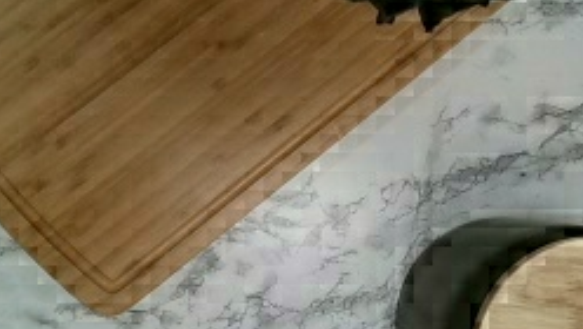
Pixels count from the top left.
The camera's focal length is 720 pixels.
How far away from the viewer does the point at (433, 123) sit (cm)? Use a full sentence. In this image, the depth of the point at (433, 123) is roughly 55.7 centimetres.
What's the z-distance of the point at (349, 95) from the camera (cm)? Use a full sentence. Relative to the camera, the point at (349, 95) sits at a depth of 53.9 centimetres.
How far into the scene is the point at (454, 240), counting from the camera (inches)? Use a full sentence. The range from the camera to the point at (454, 240) is 20.8 inches.
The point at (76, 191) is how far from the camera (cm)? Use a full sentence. The camera is separated from the point at (76, 191) by 52.2 centimetres.
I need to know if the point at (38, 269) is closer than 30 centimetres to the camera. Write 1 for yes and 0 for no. 0
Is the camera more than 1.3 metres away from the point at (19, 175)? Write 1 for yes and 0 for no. 0
